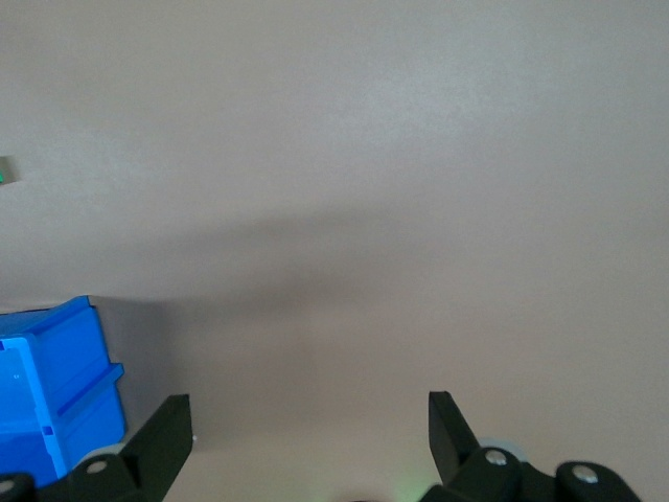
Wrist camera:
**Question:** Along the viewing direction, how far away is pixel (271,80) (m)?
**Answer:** 0.523 meters

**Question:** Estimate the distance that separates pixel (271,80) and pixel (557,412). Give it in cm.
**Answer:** 63.7 centimeters

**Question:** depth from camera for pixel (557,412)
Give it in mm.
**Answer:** 613 millimeters

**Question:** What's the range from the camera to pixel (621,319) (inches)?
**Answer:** 22.5 inches

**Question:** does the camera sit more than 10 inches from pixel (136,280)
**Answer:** Yep

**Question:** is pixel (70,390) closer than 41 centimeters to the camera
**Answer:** Nope

